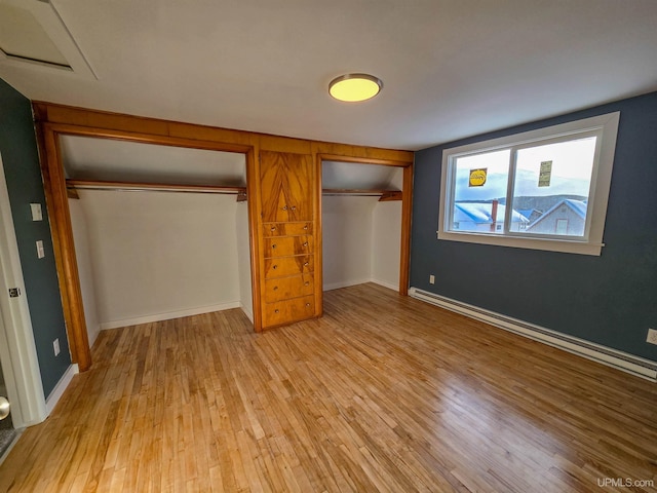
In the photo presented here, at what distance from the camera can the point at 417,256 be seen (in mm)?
3932

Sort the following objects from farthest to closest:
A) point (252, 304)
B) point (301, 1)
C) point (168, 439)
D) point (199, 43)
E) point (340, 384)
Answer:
point (252, 304)
point (340, 384)
point (168, 439)
point (199, 43)
point (301, 1)

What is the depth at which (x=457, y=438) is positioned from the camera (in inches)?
61.4

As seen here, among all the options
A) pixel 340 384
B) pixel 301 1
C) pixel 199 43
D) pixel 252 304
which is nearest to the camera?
pixel 301 1

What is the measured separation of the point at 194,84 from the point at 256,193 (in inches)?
46.0

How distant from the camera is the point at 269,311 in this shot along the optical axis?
2.99 m

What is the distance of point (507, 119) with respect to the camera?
2.48 m

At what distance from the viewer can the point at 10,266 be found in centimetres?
155

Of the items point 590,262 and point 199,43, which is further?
point 590,262

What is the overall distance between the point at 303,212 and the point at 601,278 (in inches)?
112

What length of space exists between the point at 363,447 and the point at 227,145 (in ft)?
8.78

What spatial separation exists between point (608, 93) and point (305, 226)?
2.76 metres

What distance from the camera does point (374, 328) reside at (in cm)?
301

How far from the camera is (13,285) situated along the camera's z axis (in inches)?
61.5

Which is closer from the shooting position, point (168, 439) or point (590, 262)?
point (168, 439)

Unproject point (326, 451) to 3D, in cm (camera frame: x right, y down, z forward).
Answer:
(-1, 115, 148)

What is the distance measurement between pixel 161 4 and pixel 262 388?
89.3 inches

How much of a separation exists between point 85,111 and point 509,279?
4.22 metres

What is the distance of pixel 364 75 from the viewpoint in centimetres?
158

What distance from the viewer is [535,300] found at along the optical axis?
2688 mm

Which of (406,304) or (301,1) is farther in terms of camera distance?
(406,304)

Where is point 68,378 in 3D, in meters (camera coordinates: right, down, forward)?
(-2.06, 1.04, 2.08)

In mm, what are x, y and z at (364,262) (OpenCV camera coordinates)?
(668, 292, 4820)
